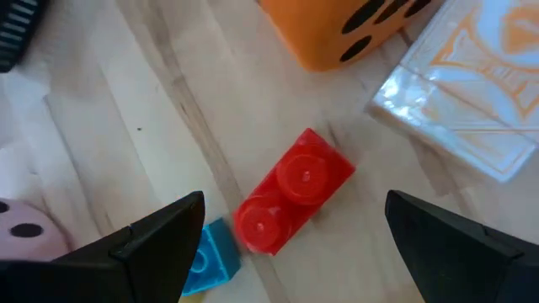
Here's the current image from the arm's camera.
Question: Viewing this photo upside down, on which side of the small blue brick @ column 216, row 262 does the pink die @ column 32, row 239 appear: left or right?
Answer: right

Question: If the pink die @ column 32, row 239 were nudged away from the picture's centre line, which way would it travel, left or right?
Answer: left

